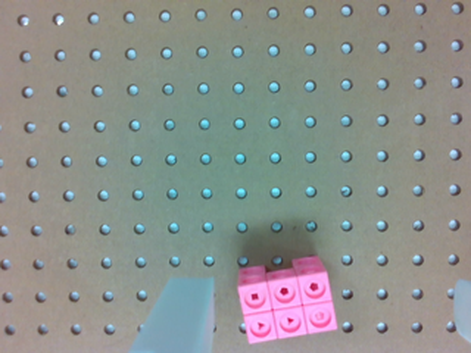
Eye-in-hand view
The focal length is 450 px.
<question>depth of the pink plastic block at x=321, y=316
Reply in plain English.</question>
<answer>The pink plastic block at x=321, y=316 has a depth from the camera of 29.6 cm.</answer>
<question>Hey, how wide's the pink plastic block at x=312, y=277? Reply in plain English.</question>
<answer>The estimated width of the pink plastic block at x=312, y=277 is 1.8 cm.</answer>
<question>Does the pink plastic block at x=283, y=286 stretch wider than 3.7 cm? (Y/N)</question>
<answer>N</answer>
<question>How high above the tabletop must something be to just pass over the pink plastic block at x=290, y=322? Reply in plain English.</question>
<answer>Measured up from the tabletop, the highest point of the pink plastic block at x=290, y=322 is at 4.1 cm.</answer>
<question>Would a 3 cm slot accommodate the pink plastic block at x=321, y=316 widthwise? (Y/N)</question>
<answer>Y</answer>
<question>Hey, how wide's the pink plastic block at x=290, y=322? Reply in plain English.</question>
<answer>The real width of the pink plastic block at x=290, y=322 is roughly 1.8 cm.</answer>
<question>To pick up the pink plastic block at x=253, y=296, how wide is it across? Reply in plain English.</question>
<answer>To grasp the pink plastic block at x=253, y=296, the gripper must open about 1.8 cm.</answer>
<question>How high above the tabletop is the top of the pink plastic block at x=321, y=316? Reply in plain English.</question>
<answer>Measured up from the tabletop, the highest point of the pink plastic block at x=321, y=316 is at 4.0 cm.</answer>
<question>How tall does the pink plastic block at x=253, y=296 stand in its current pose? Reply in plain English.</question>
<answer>The pink plastic block at x=253, y=296 stands 4.0 cm high.</answer>
